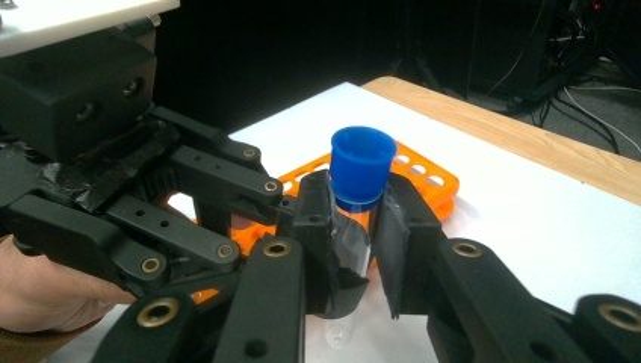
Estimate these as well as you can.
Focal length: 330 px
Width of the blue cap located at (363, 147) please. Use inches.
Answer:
0.5 inches
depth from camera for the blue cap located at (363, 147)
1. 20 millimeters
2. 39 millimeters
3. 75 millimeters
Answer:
3
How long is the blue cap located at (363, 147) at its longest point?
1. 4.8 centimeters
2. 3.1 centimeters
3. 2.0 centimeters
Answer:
3
